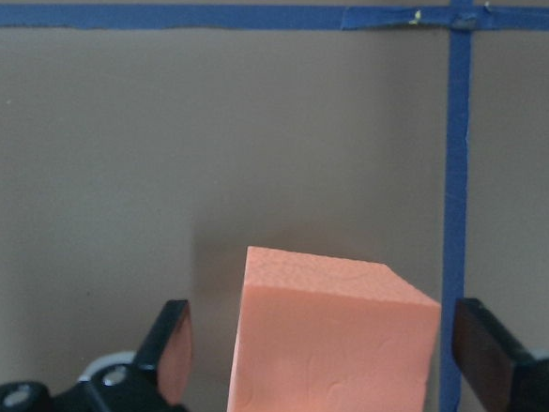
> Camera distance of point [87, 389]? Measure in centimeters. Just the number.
10
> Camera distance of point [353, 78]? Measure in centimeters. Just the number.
18
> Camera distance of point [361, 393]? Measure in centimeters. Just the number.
13
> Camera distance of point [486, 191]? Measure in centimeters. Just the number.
19
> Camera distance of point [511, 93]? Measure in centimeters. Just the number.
18
